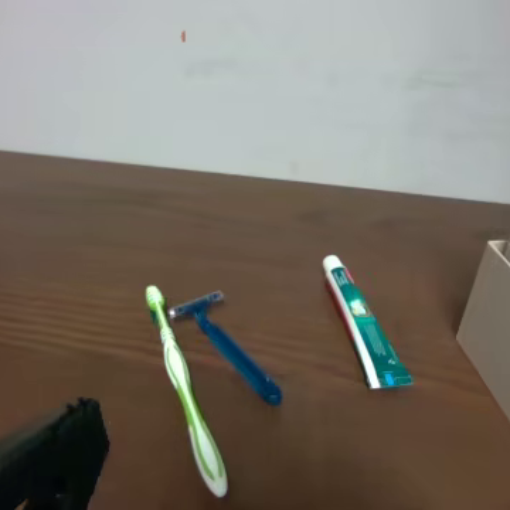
Query: How far should the end effector advance along its axis to be level with the toothpaste near (383, 367)?
A. 7.3 inches
B. 5.1 inches
Result: A
Query: Compute the distance along the gripper's forward axis from the finger tips to the toothbrush.
A. 4.3 inches
B. 6.4 inches
Result: A
Query: Is the toothpaste near (383, 367) positioned to the left or right of the gripper in this frame?
A. right
B. left
Result: A
Query: In the camera's picture, would you move the gripper up or down to point at the toothbrush?
A. down
B. up
Result: A
Query: how far is the blue razor away from the gripper tips
A. 24.1 inches
B. 5.5 inches
C. 11.5 inches
D. 50.6 inches
Result: C
Query: How much do the fingers need to go left or right to get in line with the toothbrush?
A. 2.3 inches left
B. 2.3 inches right
Result: A
